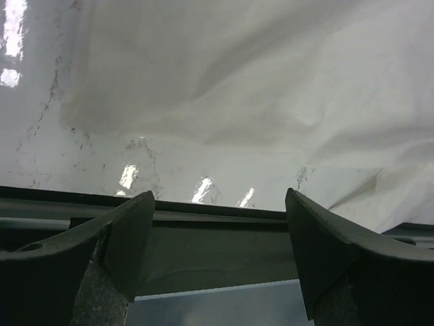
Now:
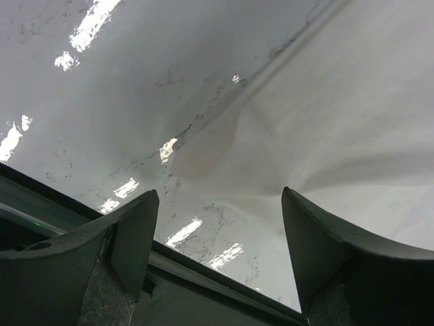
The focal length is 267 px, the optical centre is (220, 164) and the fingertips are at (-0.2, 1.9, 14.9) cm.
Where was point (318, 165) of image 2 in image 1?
[204, 62]
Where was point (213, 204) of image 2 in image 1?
[132, 140]
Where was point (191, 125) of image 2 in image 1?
[57, 72]
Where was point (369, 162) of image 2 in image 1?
[255, 39]
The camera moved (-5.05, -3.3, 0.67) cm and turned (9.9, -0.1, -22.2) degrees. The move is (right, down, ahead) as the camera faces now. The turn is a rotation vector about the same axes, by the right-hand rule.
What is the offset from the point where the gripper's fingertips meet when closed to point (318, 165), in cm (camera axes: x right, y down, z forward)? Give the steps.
Same point in image 1: (204, 62)
Lens distortion: small
With the camera's turn undone = (204, 62) rotated by (-9.9, 0.1, 22.2) degrees = (234, 113)
Shift in x = 234 − 318 = -84 px
Pixels from centre = 234 − 220 = 14 px
Depth = (focal length × move right − pixels from centre × move ahead) / shift = (267 × (-5.05) − 14 × 0.67) / (-84) = (-1348.35 − 9.38) / (-84) = -1357.73 / (-84) = 16.2 cm
Right of the camera = (x − centre x) × depth / focal length = (318 − 220) × 16.2 / 267 = 5.9 cm
Down from the camera = (y − centre y) × depth / focal length = (165 − 164) × 16.2 / 267 = 0.1 cm
Offset = (right, down, depth) − fingertips = (5.9, 0.1, 16.2) − (-0.2, 1.9, 14.9) = (6.1, -1.8, 1.3) cm
If I closed now, would that point be between the fingertips? no
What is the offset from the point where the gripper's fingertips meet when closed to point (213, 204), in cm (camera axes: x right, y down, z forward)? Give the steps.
Same point in image 1: (132, 140)
Lens distortion: small
With the camera's turn undone = (132, 140) rotated by (-9.9, 0.1, 22.2) degrees = (140, 154)
Shift in x = 140 − 213 = -73 px
Pixels from centre = 140 − 220 = -80 px
Depth = (focal length × move right − pixels from centre × move ahead) / shift = (267 × (-5.05) − (-80) × 0.67) / (-73) = (-1348.35 − (-53.6)) / (-73) = -1294.75 / (-73) = 17.7 cm
Right of the camera = (x − centre x) × depth / focal length = (213 − 220) × 17.7 / 267 = -0.5 cm
Down from the camera = (y − centre y) × depth / focal length = (204 − 164) × 17.7 / 267 = 2.7 cm
Offset = (right, down, depth) − fingertips = (-0.5, 2.7, 17.7) − (-0.2, 1.9, 14.9) = (-0.3, 0.8, 2.8) cm
If I closed now, would that point be between the fingertips? no
